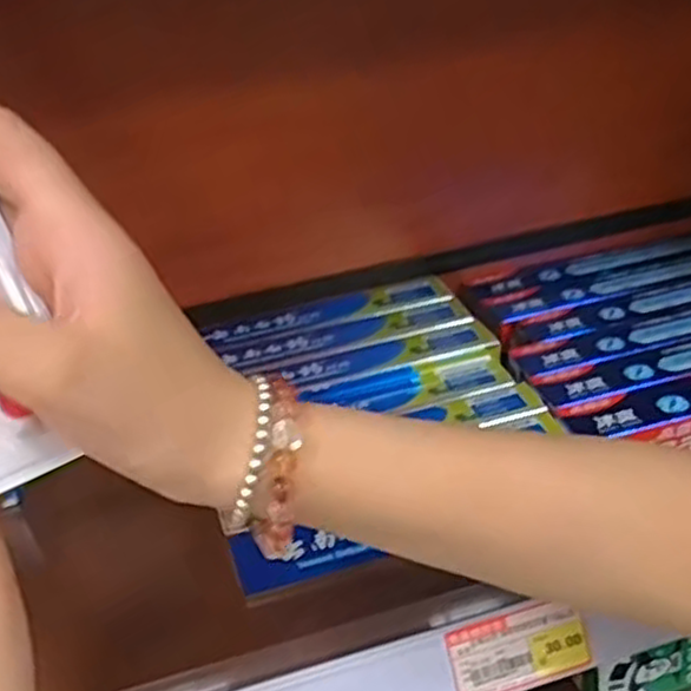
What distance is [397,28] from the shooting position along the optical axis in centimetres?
58.6

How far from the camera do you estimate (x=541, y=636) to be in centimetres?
40.1

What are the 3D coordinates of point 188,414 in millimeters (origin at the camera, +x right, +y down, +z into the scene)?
(-45, 20, 254)

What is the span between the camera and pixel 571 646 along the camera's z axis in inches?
15.91

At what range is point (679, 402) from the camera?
17.99 inches

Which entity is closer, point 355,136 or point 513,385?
point 513,385

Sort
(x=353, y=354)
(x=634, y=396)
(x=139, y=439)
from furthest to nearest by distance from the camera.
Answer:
(x=353, y=354) → (x=634, y=396) → (x=139, y=439)

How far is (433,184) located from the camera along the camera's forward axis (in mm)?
634

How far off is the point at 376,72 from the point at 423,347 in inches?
7.53

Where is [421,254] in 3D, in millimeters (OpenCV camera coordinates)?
(58, -67, 653)

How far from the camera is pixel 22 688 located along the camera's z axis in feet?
0.87

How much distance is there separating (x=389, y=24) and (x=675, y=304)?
26.2 cm

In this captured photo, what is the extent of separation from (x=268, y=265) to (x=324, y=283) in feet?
0.14

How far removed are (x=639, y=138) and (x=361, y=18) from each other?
220 millimetres

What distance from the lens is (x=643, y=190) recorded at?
653mm

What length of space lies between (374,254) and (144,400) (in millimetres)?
416

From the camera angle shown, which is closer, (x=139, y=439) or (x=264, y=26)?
(x=139, y=439)

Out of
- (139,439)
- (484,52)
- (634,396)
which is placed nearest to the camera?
(139,439)

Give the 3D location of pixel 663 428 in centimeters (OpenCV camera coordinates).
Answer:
(17.1, 4.4, 44.9)

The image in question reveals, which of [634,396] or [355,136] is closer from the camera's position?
[634,396]

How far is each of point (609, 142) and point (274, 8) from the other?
0.25 metres

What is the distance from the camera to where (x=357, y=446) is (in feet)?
0.90

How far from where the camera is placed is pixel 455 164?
632mm
